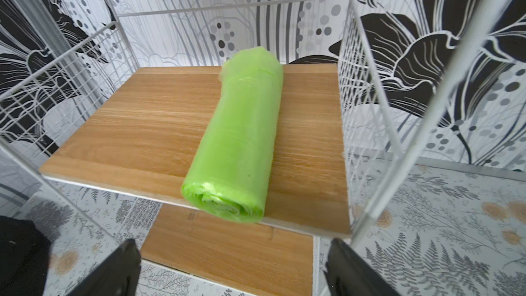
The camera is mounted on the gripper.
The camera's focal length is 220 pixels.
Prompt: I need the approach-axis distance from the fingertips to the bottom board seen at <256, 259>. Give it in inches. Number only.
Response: 6.4

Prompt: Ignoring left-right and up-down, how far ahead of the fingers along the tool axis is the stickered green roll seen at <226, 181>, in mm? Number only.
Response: 39

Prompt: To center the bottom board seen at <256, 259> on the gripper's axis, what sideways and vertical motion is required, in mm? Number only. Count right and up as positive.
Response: (36, -247)

